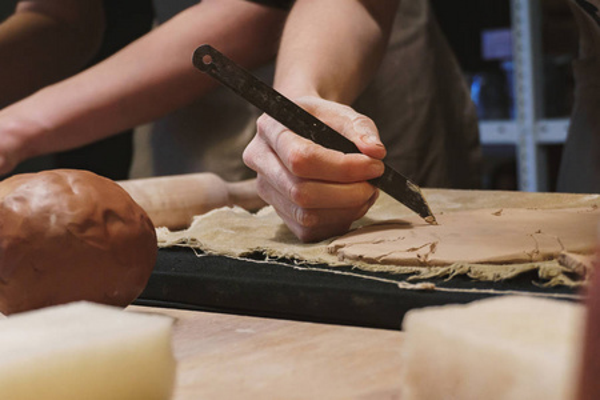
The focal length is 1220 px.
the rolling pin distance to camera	98 centimetres.
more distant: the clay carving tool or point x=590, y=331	The clay carving tool.
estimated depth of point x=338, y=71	102 centimetres.
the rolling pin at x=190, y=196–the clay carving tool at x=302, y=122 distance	19 centimetres.
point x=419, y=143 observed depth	130 centimetres.
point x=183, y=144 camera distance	131 centimetres.
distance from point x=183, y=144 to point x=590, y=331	87 centimetres.
